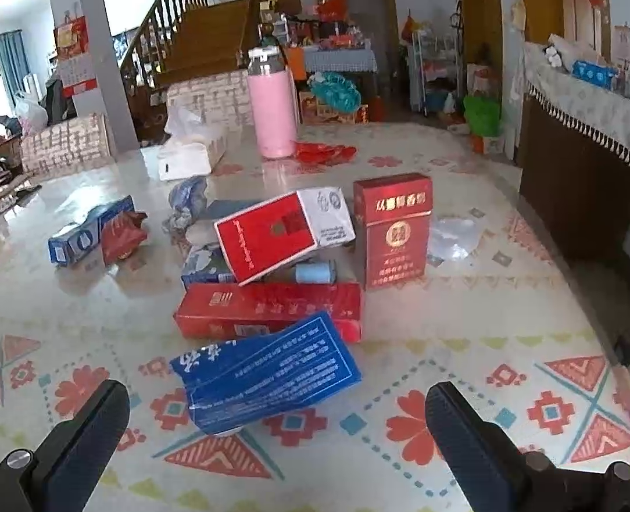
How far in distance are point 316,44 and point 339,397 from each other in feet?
10.238

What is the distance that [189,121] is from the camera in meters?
0.572

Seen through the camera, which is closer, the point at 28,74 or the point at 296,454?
the point at 296,454

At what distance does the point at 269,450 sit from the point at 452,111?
3921 millimetres

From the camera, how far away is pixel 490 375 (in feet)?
0.683

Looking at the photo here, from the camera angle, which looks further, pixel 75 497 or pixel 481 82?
pixel 481 82

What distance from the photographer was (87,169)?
0.716 meters

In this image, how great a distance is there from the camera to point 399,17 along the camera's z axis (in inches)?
154.89

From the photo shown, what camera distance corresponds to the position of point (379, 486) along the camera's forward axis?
157 mm

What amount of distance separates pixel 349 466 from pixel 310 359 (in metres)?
0.065

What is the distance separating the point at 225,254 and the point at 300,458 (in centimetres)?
15.2

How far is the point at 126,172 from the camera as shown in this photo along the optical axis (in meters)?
0.631

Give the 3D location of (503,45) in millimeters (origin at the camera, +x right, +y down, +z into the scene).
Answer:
(1625, -1785, 2314)

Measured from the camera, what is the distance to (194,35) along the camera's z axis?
3.505 m

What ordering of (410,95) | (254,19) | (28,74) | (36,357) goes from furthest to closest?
(28,74), (410,95), (254,19), (36,357)

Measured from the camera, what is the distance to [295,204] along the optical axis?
0.748ft

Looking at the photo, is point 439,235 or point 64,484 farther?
point 439,235

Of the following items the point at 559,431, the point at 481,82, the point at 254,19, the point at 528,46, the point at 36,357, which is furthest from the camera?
the point at 481,82

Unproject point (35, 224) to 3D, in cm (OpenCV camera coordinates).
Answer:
(-49.8, -6.6, 49.4)

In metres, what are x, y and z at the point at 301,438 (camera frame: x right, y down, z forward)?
(-0.006, 0.104, 0.186)

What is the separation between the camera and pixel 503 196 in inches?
16.39

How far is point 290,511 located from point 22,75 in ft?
26.494

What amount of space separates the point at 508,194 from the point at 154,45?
165.48 inches
